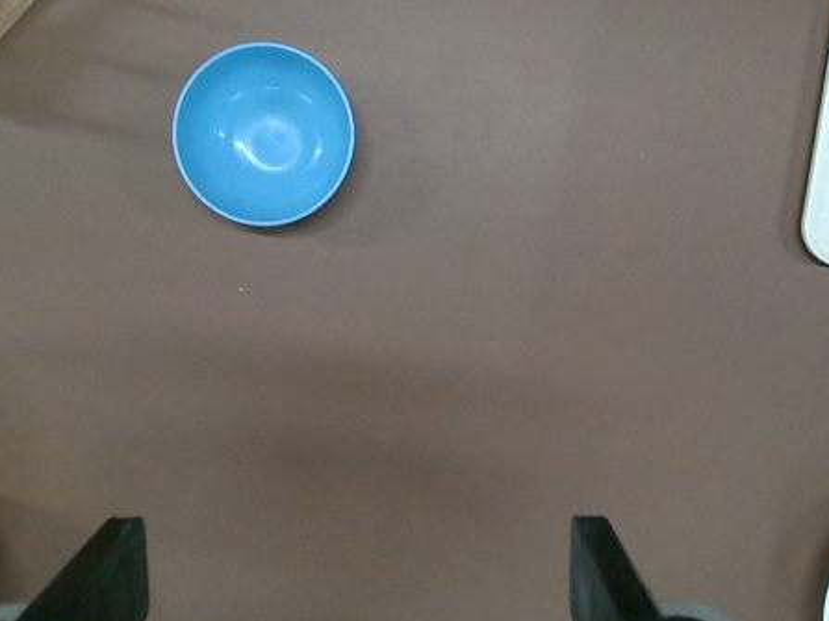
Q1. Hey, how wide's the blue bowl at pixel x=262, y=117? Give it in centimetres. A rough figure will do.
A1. 13 centimetres

